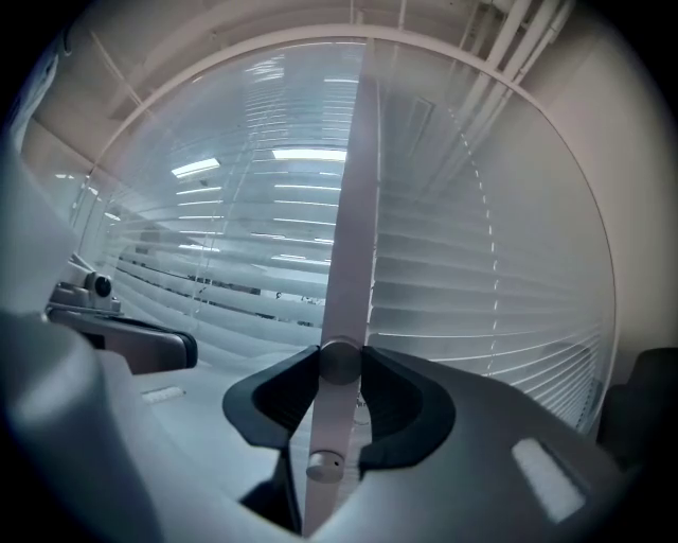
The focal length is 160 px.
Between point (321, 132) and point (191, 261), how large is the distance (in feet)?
0.812

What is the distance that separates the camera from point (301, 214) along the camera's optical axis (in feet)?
0.537

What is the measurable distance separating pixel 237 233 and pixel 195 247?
66 millimetres

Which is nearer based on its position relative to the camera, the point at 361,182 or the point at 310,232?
the point at 361,182

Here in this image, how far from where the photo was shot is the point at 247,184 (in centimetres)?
17.4

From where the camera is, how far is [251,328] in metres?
0.143

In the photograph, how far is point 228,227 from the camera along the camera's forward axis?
165 mm

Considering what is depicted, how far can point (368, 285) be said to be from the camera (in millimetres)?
107

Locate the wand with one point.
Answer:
(378,199)

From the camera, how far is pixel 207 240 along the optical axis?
163 millimetres

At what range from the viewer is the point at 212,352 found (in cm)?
13.5

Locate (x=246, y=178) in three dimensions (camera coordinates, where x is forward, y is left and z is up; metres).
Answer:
(0.176, 0.122, 0.117)

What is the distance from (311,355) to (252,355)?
0.278 feet

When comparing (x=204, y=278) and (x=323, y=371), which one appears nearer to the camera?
(x=323, y=371)

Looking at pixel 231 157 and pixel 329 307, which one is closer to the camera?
pixel 329 307

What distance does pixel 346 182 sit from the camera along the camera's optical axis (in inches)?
4.67

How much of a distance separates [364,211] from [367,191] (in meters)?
0.018

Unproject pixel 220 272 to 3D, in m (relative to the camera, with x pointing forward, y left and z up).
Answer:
(0.155, 0.133, -0.004)
